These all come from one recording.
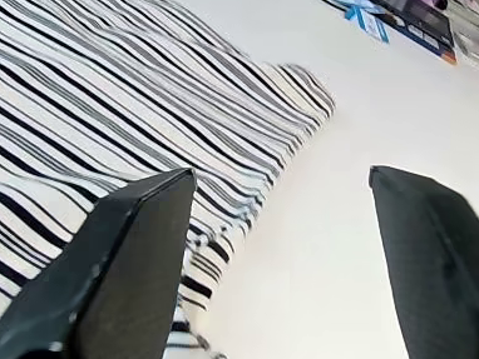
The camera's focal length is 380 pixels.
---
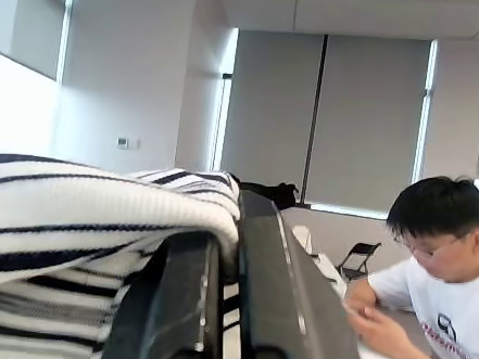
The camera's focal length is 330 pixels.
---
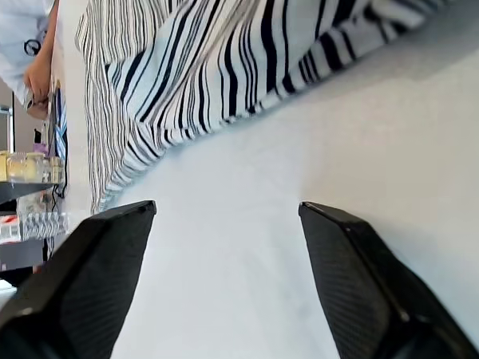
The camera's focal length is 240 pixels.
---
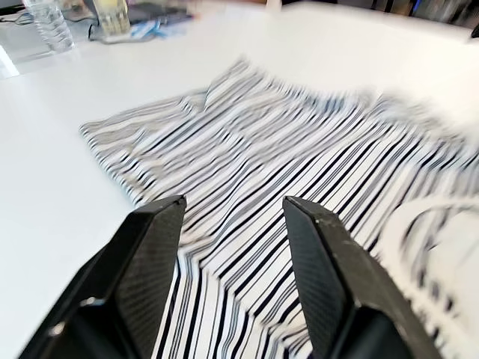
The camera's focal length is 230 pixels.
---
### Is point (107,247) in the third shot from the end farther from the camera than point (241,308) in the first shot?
No

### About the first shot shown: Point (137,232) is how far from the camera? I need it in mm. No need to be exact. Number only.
73

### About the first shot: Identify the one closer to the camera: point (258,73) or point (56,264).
point (56,264)

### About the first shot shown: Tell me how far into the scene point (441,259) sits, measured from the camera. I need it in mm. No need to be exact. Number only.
62

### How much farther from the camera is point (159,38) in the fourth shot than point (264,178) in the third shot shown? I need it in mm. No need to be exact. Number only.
513

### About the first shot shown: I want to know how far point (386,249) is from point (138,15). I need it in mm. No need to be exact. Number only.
292

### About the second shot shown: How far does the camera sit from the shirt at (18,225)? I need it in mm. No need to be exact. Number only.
66

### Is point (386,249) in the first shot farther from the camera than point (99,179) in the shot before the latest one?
No

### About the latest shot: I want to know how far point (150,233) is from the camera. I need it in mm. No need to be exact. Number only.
67

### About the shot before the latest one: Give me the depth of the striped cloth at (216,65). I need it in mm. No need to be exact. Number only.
136

